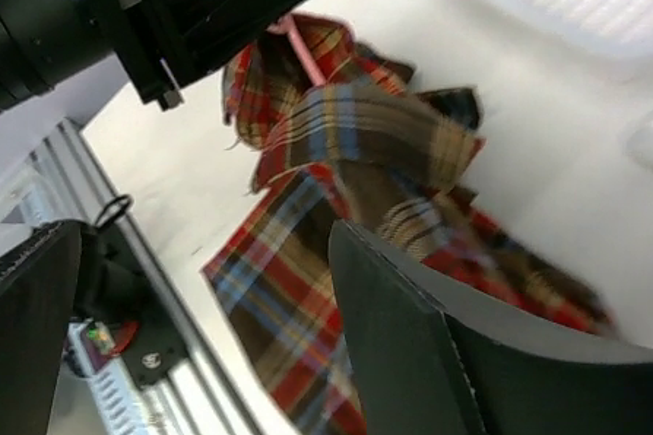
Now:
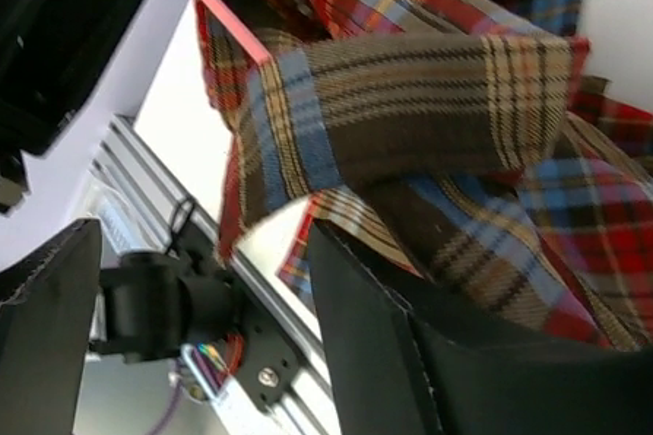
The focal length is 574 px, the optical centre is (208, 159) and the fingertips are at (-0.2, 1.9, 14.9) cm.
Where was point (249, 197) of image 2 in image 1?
[294, 153]
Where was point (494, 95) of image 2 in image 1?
[436, 148]
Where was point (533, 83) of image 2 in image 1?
[455, 150]
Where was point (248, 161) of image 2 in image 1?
[296, 135]
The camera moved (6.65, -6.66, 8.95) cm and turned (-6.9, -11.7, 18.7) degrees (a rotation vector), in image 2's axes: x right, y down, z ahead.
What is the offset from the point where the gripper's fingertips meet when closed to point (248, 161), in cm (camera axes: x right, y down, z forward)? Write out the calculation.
Same point in image 1: (296, 135)
Lens distortion: small
With the camera's turn undone = (296, 135) rotated by (6.9, 11.7, -18.7) degrees = (397, 14)
Parallax in x = 397 - 248 = 149 px
Pixels from centre = 397 - 208 = 189 px
Depth = (focal length × move right - pixels from centre × move ahead) / parallax = (574 × 6.65 - 189 × 8.95) / 149 = (3817.1 - 1691.55) / 149 = 2125.55 / 149 = 14.3 cm
Right of the camera = (x - centre x) × depth / focal length = (248 - 208) × 14.3 / 574 = 1.0 cm
Down from the camera = (y - centre y) × depth / focal length = (161 - 159) × 14.3 / 574 = 0.0 cm
From the fingertips = (right, down, depth) - fingertips = (1.0, 0.0, 14.3) - (-0.2, 1.9, 14.9) = (1.2, -1.9, -0.6) cm
Between the fingers? maybe
